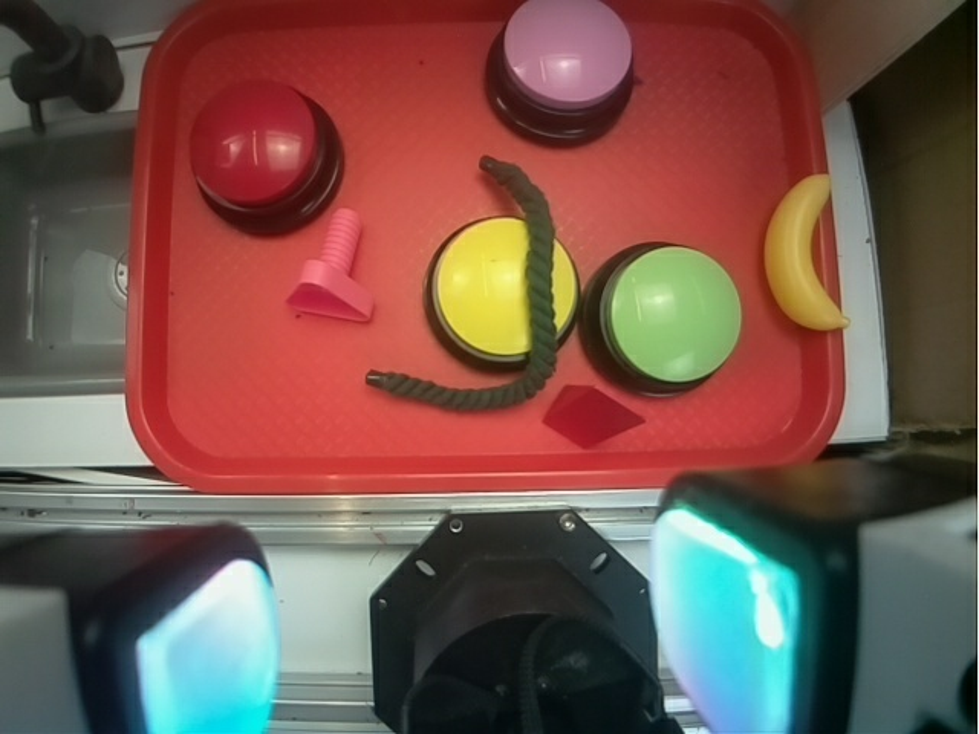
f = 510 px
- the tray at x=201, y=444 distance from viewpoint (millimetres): 285
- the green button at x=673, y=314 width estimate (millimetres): 73
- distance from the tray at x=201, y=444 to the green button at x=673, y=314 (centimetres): 27
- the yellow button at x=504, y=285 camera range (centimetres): 25
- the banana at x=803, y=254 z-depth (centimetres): 29
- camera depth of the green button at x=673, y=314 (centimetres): 26
